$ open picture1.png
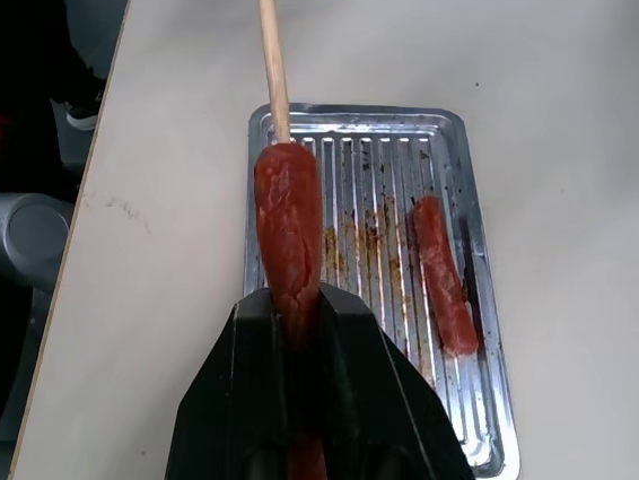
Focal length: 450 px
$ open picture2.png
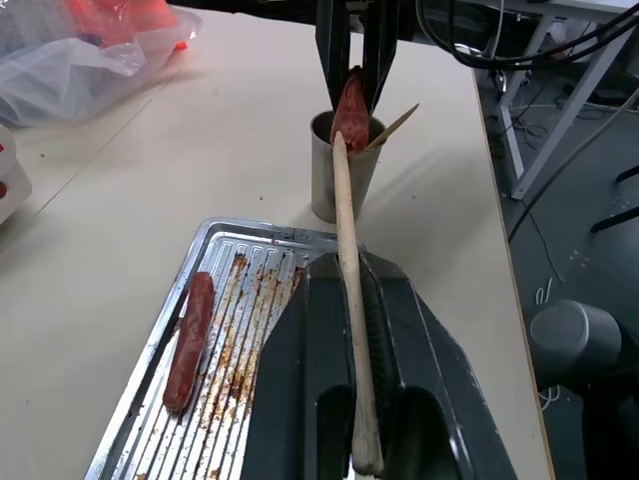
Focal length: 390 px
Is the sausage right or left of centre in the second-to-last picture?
Right
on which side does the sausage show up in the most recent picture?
Left
